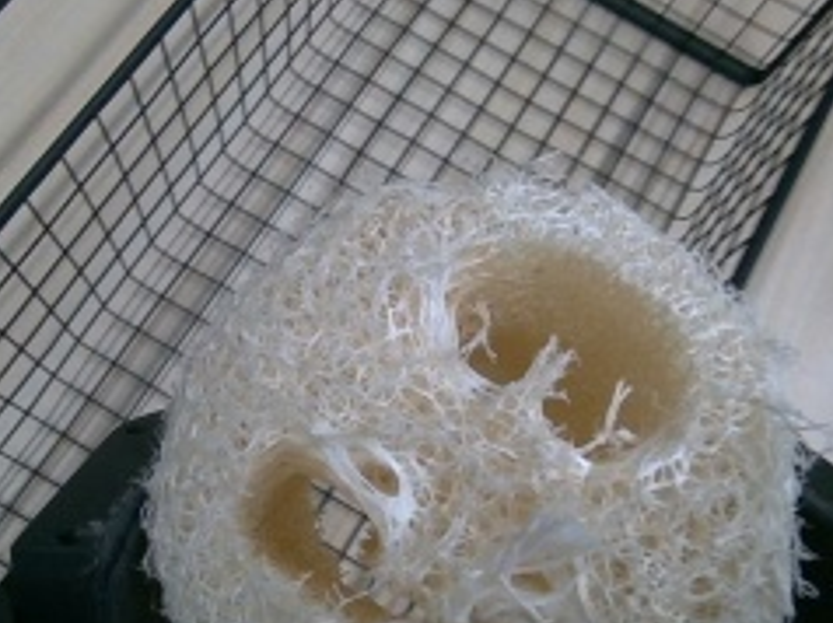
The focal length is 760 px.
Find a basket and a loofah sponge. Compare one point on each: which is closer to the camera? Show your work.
Basket: at (295, 96), depth ≈ 26.4 cm
Loofah sponge: at (474, 484), depth ≈ 6.5 cm
Comparison: 6.5 < 26.4
Closer: loofah sponge
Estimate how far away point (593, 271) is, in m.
0.073
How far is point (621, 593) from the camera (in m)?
0.063
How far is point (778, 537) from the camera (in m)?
0.067
